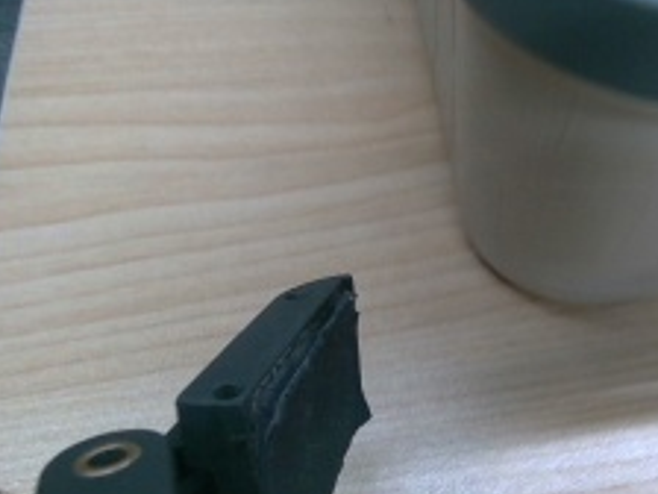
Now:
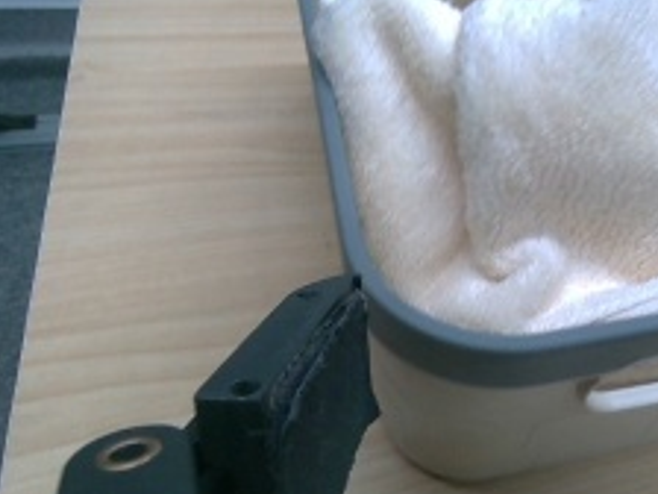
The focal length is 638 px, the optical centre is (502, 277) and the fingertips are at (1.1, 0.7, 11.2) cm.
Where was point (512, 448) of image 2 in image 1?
[648, 255]
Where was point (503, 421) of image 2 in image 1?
[655, 198]
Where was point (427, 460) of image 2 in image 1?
[519, 272]
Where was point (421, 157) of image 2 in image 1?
out of view
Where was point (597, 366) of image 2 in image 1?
out of view
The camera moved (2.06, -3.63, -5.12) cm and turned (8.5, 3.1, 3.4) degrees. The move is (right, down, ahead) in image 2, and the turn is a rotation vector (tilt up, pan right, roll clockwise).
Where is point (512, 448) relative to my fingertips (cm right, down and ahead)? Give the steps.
Same point in image 1: (648, 255)
Lens distortion: small
Corrected for the turn = (648, 255) rotated by (-8.5, -3.1, -3.4) degrees = (614, 342)
Shift in y = 342 - 448 = -106 px
Pixels from centre = 342 - 277 = 65 px
Depth = (focal length * move down - pixels from centre * move ahead) / shift = (638 * (-3.63) - 65 * (-5.12)) / (-106) = (-2315.94 - (-332.8)) / (-106) = -1983.14 / (-106) = 18.7 cm
Right of the camera = (x - centre x) * depth / focal length = (512 - 502) * 18.7 / 638 = 0.3 cm
Down from the camera = (y - centre y) * depth / focal length = (448 - 277) * 18.7 / 638 = 5.0 cm
Offset = (right, down, depth) - fingertips = (0.3, 5.0, 18.7) - (1.1, 0.7, 11.2) = (-0.8, 4.3, 7.5) cm
Between the fingers? no
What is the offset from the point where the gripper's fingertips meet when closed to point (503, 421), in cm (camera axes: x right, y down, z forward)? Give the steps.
Same point in image 1: (655, 198)
Lens distortion: small
Corrected for the turn = (655, 198) rotated by (-8.5, -3.1, -3.4) degrees = (616, 286)
Shift in y = 286 - 421 = -135 px
Pixels from centre = 286 - 277 = 9 px
Depth = (focal length * move down - pixels from centre * move ahead) / shift = (638 * (-3.63) - 9 * (-5.12)) / (-135) = (-2315.94 - (-46.08)) / (-135) = -2269.86 / (-135) = 16.8 cm
Right of the camera = (x - centre x) * depth / focal length = (503 - 502) * 16.8 / 638 = 0.0 cm
Down from the camera = (y - centre y) * depth / focal length = (421 - 277) * 16.8 / 638 = 3.8 cm
Offset = (right, down, depth) - fingertips = (0.0, 3.8, 16.8) - (1.1, 0.7, 11.2) = (-1.1, 3.1, 5.6) cm
Between the fingers? no
